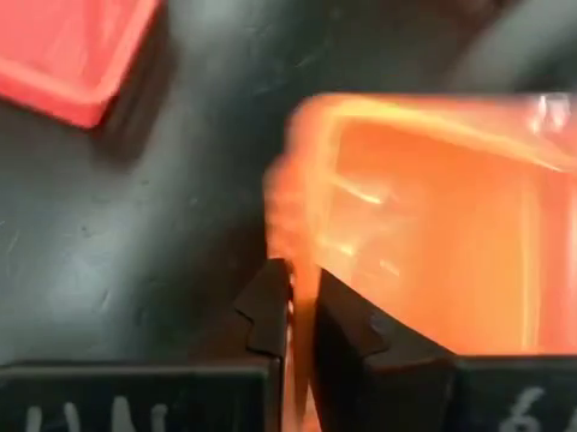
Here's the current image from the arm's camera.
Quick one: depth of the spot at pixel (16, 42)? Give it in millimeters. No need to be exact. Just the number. 158
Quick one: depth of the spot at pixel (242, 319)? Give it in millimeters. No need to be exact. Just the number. 71
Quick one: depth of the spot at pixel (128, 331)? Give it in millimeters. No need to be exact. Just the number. 154
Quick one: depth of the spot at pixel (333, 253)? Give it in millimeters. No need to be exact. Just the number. 172
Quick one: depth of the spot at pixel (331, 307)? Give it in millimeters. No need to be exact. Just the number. 77
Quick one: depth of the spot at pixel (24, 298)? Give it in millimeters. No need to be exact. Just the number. 143
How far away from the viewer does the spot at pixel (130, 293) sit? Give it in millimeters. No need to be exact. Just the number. 157
